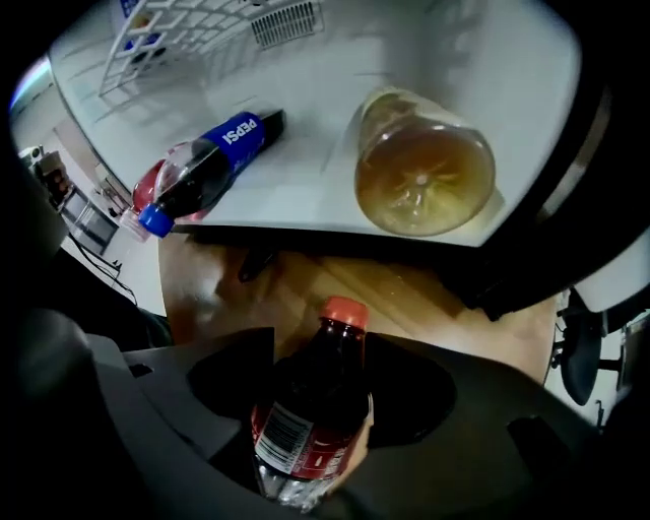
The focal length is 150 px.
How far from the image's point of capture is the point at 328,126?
0.709 feet

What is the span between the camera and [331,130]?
0.721 ft

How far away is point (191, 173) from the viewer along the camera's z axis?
4.34 inches

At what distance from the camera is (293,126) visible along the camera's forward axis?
0.223 meters

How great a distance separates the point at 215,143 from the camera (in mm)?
121

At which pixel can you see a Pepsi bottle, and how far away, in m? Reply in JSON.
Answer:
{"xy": [208, 161], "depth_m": 0.122}

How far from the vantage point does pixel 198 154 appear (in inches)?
4.37

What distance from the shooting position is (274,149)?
214mm

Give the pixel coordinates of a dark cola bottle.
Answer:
(310, 406)

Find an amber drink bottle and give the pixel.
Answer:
[423,172]
